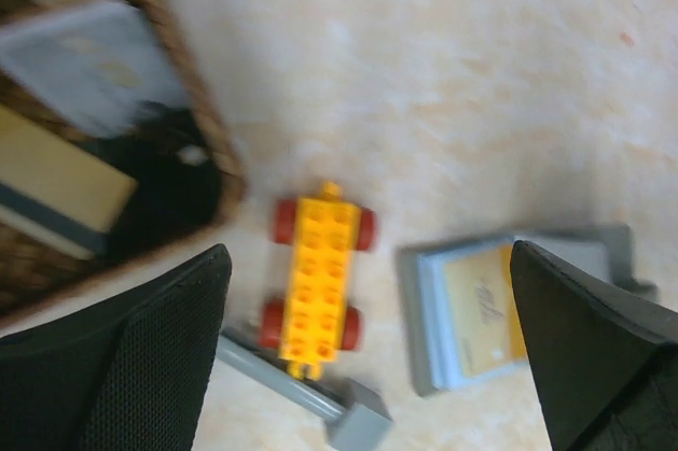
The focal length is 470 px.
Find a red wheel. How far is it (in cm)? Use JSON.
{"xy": [284, 213], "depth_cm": 26.8}
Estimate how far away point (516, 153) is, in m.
0.324
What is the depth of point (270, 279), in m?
0.293
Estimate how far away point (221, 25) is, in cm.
27.2
